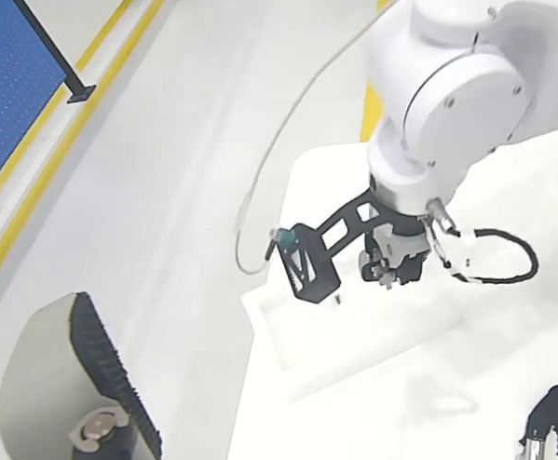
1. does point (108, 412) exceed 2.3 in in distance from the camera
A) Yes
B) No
A) Yes
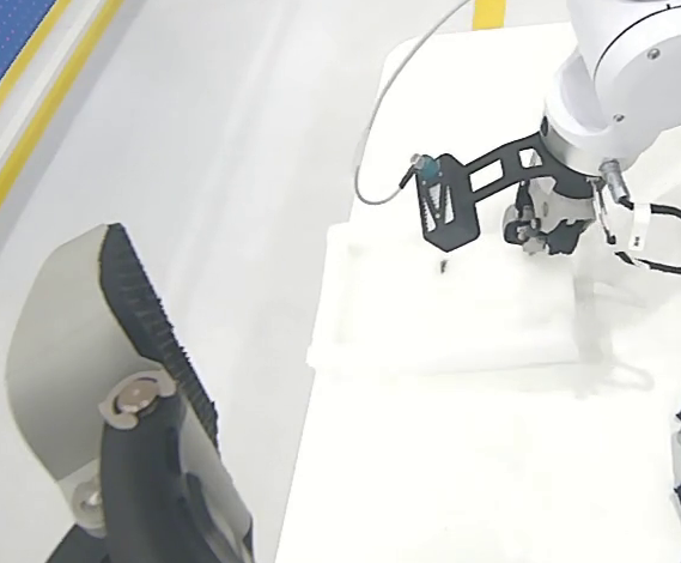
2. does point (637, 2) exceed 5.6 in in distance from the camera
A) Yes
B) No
A) Yes
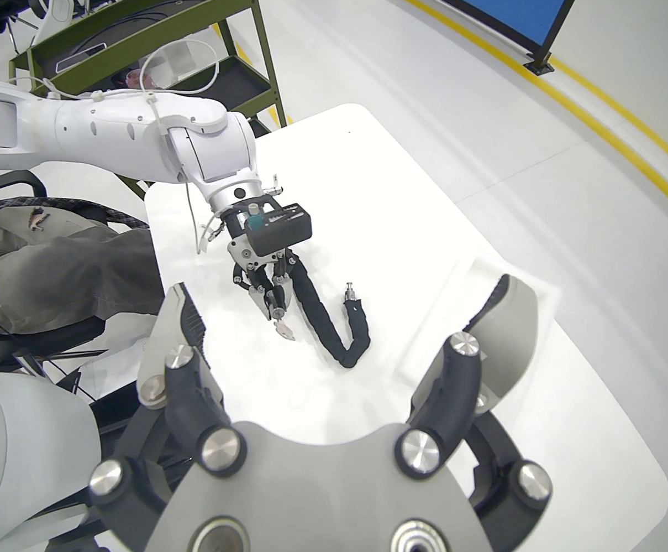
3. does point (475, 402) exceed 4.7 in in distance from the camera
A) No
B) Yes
A) No
